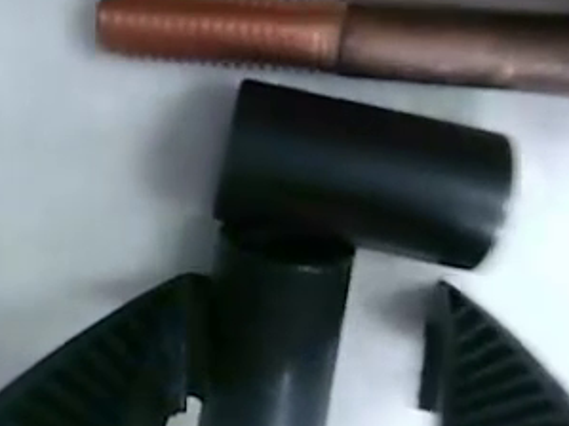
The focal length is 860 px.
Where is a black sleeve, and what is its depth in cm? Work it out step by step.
Position in the image: (273, 385)
Opposite edges: (208, 354), (334, 370)
Size in the image = √((334 - 208)² + (370 - 354)²) = 127 px
True size ≈ 2.0 cm
Distance from the camera = focal length · true size / size in the image = 860 · 2.0 / 127 = 13.5 cm
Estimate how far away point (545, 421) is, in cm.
10.0
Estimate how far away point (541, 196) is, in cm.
12.5
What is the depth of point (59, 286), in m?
0.134
